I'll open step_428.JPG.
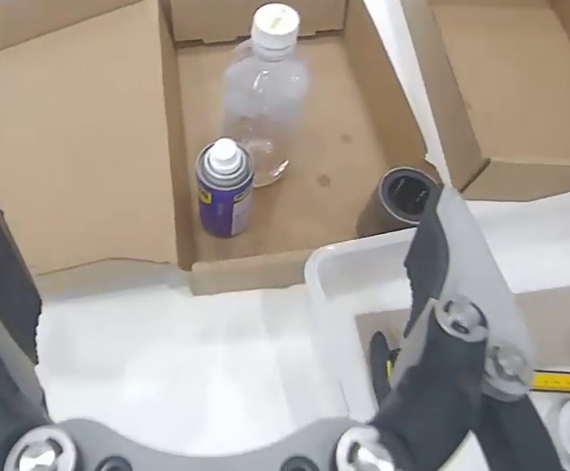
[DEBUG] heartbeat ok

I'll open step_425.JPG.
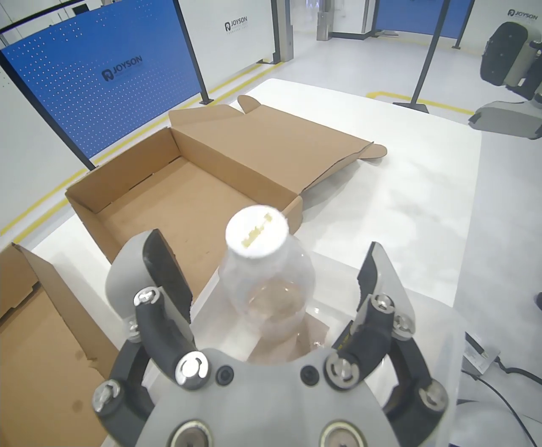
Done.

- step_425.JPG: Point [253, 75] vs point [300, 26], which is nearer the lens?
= point [253, 75]
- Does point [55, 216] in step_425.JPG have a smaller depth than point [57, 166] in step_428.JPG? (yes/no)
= no
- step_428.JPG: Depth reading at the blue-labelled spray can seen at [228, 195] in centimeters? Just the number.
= 33.6
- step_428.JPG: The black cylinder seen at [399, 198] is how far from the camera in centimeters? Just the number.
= 37.5
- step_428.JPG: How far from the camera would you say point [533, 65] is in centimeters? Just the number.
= 54.4
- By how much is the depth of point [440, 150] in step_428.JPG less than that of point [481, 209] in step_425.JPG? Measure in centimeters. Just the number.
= 63.6
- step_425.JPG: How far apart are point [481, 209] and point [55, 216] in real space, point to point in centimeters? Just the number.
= 306.4
